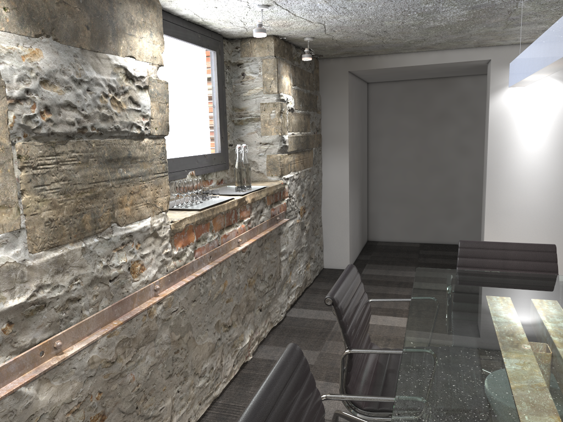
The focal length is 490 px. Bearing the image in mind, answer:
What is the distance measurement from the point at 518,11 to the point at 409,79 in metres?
2.87

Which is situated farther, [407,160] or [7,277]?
[407,160]

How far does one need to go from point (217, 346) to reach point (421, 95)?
4.38 metres

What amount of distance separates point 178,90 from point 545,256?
2272 mm

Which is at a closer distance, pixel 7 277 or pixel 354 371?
pixel 7 277

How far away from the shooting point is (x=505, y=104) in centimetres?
441

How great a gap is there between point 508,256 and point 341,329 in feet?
4.01

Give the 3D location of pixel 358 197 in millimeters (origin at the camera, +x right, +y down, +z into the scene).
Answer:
(873, -153, 5551)

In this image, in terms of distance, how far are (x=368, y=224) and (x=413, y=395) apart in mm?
5050

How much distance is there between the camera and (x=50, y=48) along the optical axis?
4.91 ft

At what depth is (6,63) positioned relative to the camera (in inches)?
53.0

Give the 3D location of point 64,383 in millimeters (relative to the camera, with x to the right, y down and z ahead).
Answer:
(-716, 569, 1605)

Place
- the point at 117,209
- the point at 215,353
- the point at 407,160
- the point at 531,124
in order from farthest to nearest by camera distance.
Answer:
the point at 407,160, the point at 531,124, the point at 215,353, the point at 117,209

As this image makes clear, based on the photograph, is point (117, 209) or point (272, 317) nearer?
point (117, 209)

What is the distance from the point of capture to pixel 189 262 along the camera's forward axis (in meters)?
2.31

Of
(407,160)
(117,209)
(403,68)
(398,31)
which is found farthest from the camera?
(407,160)

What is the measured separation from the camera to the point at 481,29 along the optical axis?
11.8 feet

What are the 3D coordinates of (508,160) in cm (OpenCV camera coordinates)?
(208, -46, 448)

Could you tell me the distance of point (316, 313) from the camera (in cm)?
391

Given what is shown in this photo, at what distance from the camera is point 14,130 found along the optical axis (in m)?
1.38

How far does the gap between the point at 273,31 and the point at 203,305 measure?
2.02 meters

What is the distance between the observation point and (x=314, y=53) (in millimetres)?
4495

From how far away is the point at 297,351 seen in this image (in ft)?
4.60
